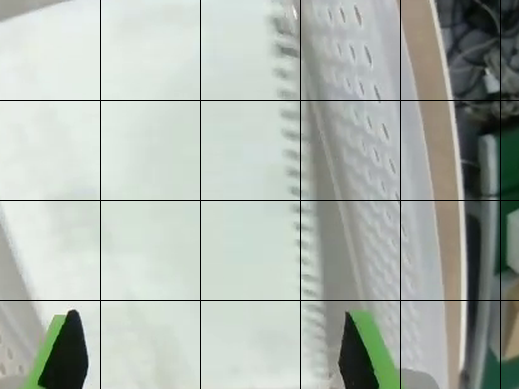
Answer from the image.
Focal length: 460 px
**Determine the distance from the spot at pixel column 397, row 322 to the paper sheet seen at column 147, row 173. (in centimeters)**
13.1 centimeters

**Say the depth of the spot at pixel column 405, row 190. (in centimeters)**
13.8 centimeters

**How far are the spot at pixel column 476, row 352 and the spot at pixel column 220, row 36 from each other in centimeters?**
137.6 centimeters

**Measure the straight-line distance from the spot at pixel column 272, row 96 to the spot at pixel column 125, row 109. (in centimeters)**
6.2 centimeters

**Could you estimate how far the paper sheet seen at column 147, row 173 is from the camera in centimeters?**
19.4 centimeters

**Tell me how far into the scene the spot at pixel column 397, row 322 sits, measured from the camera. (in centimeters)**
19.9 centimeters

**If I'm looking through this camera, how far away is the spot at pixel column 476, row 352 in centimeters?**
123.9 centimeters

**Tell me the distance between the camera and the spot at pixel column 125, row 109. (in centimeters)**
18.2 centimeters

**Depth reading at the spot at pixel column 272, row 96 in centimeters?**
18.9 centimeters

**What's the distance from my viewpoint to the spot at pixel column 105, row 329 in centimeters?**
22.3 centimeters

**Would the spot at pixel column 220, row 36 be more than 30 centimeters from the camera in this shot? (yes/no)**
No

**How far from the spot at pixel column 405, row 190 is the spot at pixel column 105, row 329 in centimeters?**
16.8 centimeters

